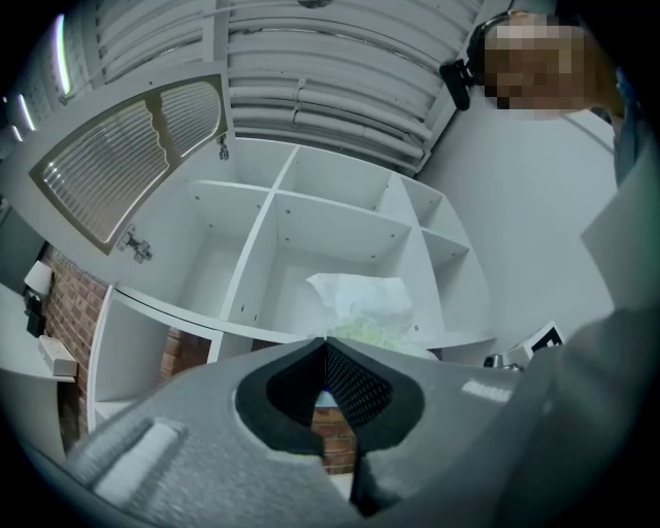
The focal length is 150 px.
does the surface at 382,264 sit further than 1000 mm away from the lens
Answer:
No
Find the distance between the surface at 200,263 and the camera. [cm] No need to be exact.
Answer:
45 cm
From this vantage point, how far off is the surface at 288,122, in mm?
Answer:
841 mm
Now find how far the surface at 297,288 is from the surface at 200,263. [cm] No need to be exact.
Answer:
35 cm
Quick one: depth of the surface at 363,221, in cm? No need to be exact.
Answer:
42 cm
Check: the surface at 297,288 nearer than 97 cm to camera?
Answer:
Yes
